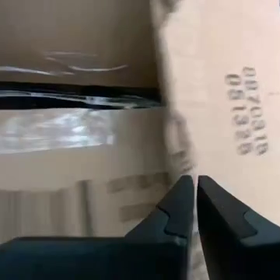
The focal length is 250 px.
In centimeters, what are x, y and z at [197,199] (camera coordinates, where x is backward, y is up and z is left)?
(-9.2, -2.2, -2.2)

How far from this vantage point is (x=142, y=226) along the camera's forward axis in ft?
0.21

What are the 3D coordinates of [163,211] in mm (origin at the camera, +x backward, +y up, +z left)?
(-70, -20, -7)

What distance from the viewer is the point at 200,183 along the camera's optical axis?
3.70 inches

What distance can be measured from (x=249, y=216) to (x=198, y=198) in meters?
0.03

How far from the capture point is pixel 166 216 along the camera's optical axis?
6.7 cm

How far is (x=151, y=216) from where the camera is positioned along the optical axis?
0.223 feet

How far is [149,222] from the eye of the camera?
6.4 centimetres

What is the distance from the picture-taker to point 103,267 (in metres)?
0.04

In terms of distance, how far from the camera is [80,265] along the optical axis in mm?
37

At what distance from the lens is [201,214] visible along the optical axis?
0.287 feet

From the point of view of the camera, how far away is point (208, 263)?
8.1 cm

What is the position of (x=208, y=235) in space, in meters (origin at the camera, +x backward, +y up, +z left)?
(-0.081, -0.032, -0.022)

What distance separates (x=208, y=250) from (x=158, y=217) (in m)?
0.03
